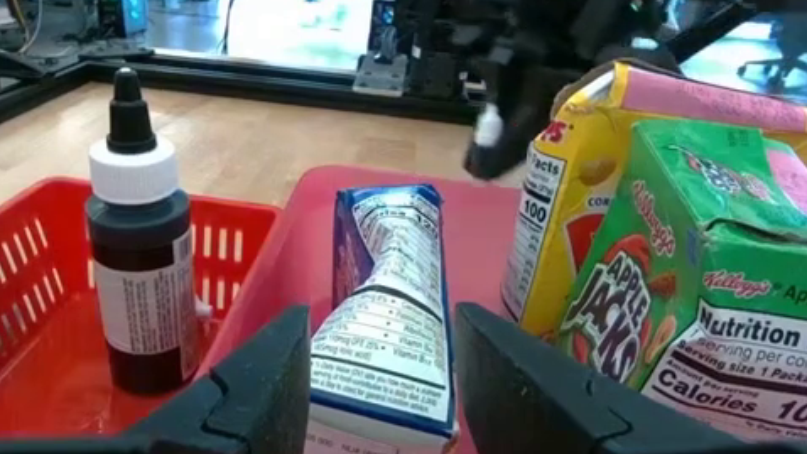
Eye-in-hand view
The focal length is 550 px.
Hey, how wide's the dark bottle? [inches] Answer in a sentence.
The span of the dark bottle from edge to edge is 1.3 inches.
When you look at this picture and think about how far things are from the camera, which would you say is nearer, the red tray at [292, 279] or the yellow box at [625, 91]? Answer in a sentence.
Weighing the red tray at [292, 279] against the yellow box at [625, 91] for camera distance, the nearer is the yellow box.
